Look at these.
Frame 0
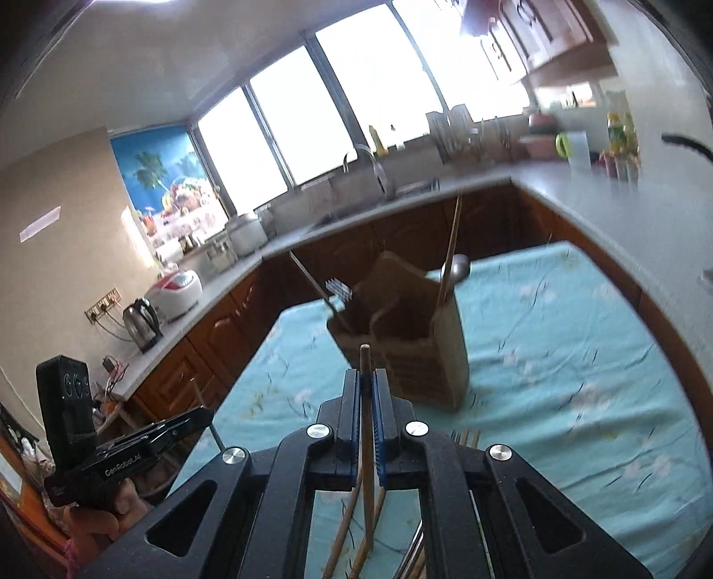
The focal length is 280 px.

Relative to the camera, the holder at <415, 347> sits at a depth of 28 cm.
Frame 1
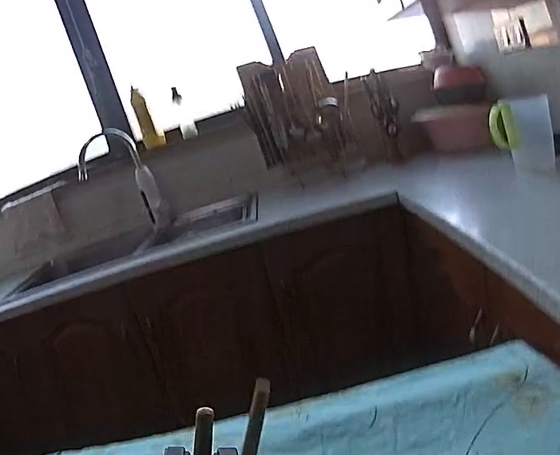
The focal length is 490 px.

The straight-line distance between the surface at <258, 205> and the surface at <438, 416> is 103 cm.
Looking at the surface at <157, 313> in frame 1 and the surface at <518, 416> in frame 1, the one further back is the surface at <157, 313> in frame 1.
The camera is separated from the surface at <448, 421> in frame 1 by 41 cm.
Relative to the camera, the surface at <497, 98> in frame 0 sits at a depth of 127 cm.
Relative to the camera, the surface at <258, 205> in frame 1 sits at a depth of 140 cm.
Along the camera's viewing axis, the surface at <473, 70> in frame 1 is 145 cm out.
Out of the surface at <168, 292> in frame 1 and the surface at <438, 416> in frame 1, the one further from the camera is the surface at <168, 292> in frame 1.
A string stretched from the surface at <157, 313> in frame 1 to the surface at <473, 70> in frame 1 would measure 121 cm.
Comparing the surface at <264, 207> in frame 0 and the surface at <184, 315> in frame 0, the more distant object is the surface at <264, 207> in frame 0.
